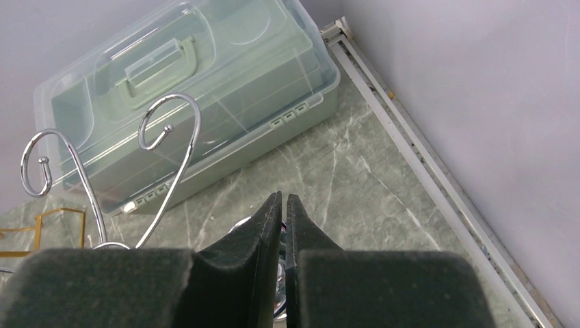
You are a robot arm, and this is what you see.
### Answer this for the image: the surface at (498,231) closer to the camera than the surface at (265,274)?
no

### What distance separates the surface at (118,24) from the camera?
~43.4 centimetres

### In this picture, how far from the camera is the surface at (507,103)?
~27.5 centimetres

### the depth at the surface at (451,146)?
~43.4 centimetres

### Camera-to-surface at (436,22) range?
~31.3 centimetres

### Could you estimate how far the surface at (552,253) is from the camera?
~33.0 centimetres

